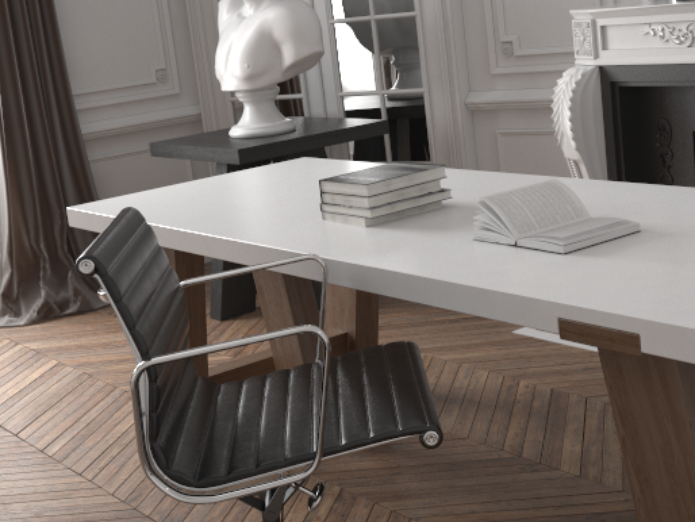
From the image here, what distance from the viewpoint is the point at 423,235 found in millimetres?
2685

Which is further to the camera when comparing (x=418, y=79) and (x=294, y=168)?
(x=418, y=79)

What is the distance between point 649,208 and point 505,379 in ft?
4.46

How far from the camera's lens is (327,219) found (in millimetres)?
2996

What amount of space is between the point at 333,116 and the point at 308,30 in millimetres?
819

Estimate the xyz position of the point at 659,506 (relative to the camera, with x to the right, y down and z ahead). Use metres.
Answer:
(0.54, 0.42, 2.07)

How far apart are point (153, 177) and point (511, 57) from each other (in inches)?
79.6

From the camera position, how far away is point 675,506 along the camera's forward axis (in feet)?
6.69

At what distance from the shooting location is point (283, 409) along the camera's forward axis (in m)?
2.34

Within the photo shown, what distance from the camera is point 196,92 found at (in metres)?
6.13

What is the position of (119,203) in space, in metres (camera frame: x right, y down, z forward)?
(-0.69, -0.18, 3.66)

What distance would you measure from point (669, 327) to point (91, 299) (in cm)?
409

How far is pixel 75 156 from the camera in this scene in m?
5.65

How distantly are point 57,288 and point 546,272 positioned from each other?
3733mm

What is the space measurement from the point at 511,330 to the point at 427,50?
4.55 ft

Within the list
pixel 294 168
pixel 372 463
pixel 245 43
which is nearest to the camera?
pixel 372 463

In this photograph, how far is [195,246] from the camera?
3071 millimetres

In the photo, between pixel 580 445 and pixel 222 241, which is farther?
pixel 580 445

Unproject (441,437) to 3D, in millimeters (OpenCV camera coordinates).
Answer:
(164, 306, 2084)

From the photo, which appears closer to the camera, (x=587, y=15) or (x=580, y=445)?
(x=580, y=445)

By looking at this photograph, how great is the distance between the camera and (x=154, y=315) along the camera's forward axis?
7.19ft

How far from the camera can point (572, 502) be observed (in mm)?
2987

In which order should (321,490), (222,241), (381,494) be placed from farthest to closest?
(381,494), (222,241), (321,490)
